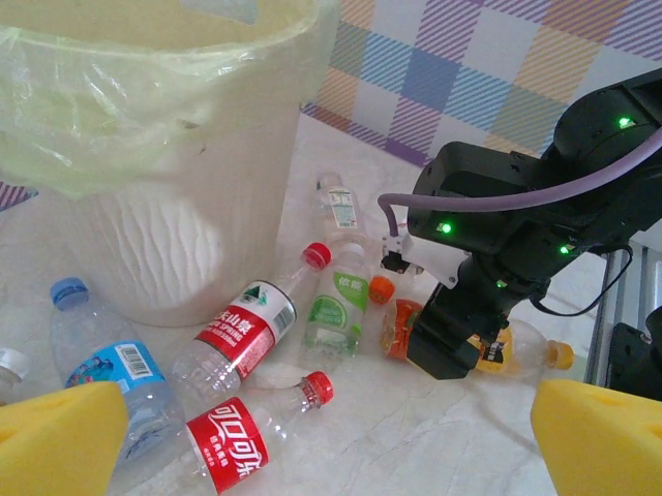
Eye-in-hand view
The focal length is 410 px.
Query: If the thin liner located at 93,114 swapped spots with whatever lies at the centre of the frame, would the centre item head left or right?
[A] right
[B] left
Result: B
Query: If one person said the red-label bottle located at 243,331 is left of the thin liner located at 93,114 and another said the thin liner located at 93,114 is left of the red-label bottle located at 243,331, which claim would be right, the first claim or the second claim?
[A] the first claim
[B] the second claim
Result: B
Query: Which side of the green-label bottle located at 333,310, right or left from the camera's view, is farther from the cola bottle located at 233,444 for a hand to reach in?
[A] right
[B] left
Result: A
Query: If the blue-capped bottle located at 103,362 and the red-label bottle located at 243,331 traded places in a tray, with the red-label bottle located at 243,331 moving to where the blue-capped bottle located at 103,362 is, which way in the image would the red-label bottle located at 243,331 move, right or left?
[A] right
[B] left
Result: B
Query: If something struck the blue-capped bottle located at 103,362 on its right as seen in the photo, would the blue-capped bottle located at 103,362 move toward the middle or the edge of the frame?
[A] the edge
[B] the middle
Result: A
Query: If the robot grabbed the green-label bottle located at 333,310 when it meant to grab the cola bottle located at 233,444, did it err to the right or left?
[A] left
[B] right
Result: B
